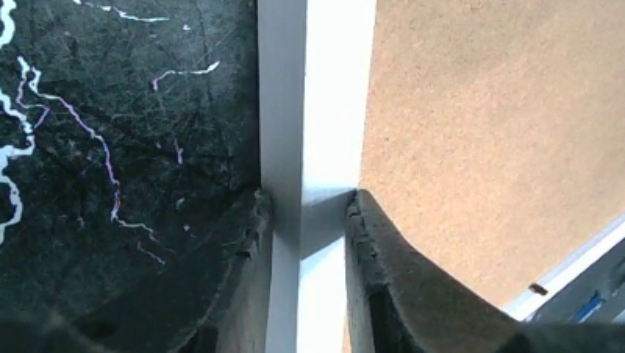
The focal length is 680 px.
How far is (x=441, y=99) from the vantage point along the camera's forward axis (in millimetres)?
161

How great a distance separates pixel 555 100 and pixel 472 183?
0.121 ft

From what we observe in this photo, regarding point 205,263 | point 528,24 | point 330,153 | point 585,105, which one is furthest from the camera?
point 585,105

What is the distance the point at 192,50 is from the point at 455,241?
12.6 centimetres

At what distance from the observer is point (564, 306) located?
39.4 centimetres

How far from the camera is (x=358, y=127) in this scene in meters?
0.138

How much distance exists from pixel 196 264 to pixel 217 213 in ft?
0.154

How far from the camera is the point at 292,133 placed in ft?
0.424

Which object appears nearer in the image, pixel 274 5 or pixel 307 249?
pixel 274 5

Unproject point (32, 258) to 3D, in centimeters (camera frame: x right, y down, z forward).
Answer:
(-4.9, 1.4, 11.9)

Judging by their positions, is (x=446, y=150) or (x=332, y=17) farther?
(x=446, y=150)

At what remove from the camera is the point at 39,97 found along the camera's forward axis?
0.102m

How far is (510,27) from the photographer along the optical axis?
0.162 metres

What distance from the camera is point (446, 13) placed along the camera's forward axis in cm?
14.1

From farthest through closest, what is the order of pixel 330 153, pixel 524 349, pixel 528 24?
pixel 528 24 → pixel 330 153 → pixel 524 349

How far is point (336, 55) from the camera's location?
120mm

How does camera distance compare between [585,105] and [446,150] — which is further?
[585,105]

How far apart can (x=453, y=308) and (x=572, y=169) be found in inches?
7.23

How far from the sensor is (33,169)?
0.356 feet

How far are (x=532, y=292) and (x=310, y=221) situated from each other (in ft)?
0.609

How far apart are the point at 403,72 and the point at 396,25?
14 mm

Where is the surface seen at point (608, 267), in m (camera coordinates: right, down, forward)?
(0.178, 0.054, 0.410)

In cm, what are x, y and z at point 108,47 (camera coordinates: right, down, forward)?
(-3.2, -2.0, 10.4)
